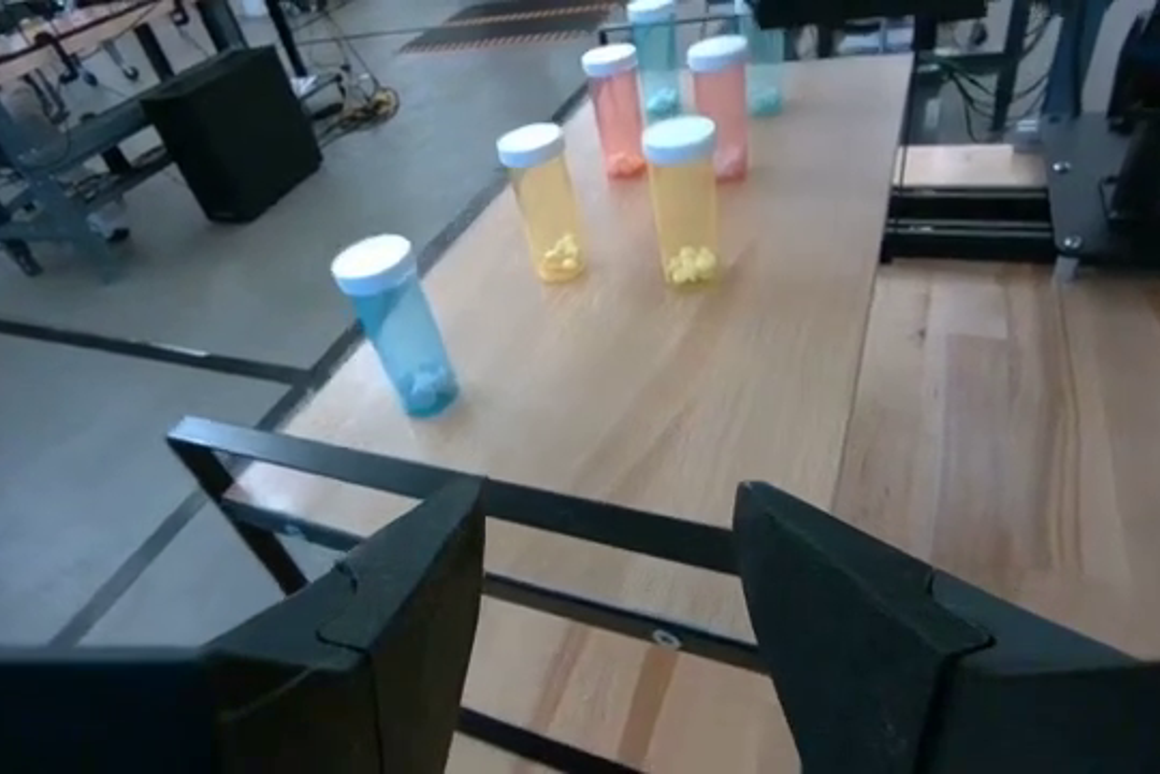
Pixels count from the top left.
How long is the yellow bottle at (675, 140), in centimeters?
about 6.3 centimeters
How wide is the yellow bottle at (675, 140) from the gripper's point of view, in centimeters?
about 2.3 centimeters
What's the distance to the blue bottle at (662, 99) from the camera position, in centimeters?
about 40.6 centimeters
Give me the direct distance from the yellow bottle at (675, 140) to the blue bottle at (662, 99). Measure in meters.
about 0.187 meters
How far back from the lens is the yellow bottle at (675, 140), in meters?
about 0.240 meters
